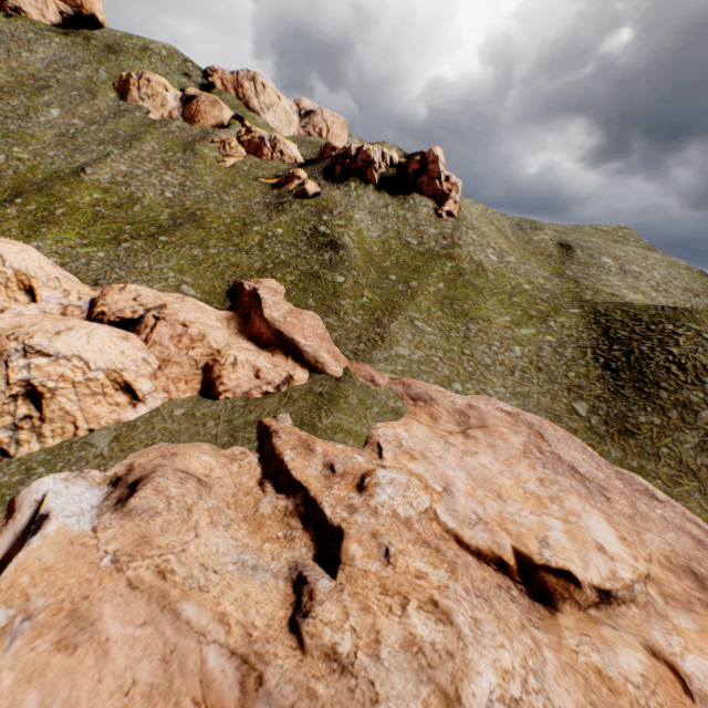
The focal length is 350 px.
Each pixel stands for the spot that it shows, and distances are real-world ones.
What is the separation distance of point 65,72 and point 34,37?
14.5 meters

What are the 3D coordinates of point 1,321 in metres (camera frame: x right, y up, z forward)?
(-23.75, 2.20, 23.86)

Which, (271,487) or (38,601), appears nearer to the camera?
(38,601)

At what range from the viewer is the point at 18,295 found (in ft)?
100

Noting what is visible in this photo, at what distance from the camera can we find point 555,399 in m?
29.9

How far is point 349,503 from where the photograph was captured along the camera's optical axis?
17469 millimetres

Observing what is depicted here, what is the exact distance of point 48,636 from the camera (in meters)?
10.9

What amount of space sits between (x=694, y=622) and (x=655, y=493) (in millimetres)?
7745

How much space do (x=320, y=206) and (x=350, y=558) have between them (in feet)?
165

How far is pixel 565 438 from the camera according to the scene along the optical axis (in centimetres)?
2553

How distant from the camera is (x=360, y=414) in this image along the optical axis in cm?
2555

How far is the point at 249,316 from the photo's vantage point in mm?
34500

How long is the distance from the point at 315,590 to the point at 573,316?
38132mm

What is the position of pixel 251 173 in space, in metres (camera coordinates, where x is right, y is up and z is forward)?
(-18.59, 32.86, 64.31)

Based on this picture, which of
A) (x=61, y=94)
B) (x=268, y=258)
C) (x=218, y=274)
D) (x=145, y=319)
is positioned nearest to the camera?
(x=145, y=319)

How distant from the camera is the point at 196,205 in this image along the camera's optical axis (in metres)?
53.3

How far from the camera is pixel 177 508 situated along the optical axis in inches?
584

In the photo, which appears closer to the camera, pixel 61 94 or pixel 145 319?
pixel 145 319

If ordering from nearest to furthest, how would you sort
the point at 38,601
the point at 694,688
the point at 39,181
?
the point at 38,601, the point at 694,688, the point at 39,181

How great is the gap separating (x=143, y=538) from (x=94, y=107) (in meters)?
87.2

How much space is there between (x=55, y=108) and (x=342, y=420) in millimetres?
82899

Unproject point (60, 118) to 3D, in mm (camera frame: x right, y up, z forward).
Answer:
(-52504, 42023, 63281)

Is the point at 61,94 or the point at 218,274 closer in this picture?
the point at 218,274
